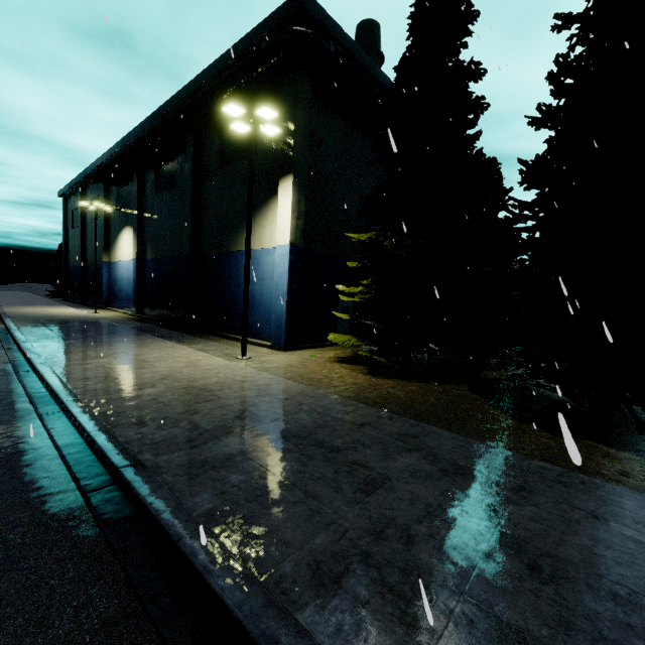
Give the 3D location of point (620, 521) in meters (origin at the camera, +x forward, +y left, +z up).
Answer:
(4.19, -3.87, -2.58)

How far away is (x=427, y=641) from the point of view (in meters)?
2.57

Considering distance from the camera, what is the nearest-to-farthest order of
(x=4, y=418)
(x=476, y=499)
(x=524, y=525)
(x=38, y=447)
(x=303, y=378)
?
(x=524, y=525) → (x=476, y=499) → (x=38, y=447) → (x=4, y=418) → (x=303, y=378)

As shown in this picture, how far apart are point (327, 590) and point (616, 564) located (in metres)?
3.16

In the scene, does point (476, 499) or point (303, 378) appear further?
point (303, 378)

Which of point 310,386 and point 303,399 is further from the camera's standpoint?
point 310,386

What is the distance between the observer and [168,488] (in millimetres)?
4324

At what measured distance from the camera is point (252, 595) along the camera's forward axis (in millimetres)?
2846

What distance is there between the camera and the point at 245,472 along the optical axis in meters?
4.82

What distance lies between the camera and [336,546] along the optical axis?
3484 millimetres

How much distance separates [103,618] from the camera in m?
2.86

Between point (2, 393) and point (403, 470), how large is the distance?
32.6 ft

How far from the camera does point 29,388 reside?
27.9 feet

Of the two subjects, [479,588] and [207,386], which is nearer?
[479,588]

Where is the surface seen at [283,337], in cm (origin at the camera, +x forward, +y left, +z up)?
(1584, 191, -72)

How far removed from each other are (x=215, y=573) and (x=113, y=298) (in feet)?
127

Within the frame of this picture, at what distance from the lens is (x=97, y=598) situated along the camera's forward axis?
3035 mm

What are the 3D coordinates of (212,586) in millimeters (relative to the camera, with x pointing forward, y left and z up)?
(2926, 1001, -2391)

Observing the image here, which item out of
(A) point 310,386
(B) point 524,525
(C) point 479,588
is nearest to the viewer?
(C) point 479,588

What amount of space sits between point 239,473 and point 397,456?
2667mm

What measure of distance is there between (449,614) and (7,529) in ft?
16.1

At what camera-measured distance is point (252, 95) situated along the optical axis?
58.6ft

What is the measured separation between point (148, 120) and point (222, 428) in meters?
28.2
